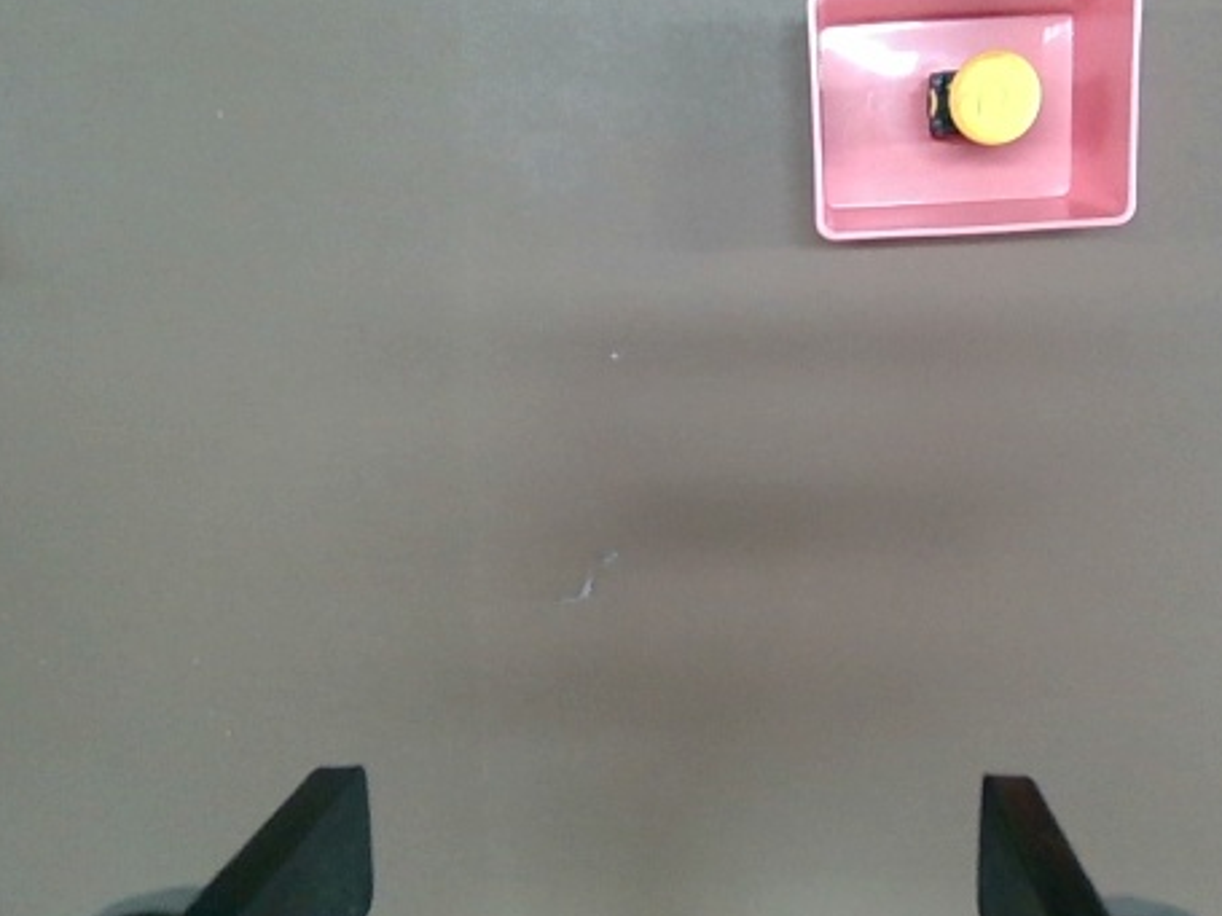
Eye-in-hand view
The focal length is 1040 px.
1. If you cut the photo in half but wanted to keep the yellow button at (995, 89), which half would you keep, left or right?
right
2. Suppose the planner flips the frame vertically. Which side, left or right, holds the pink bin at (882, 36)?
right
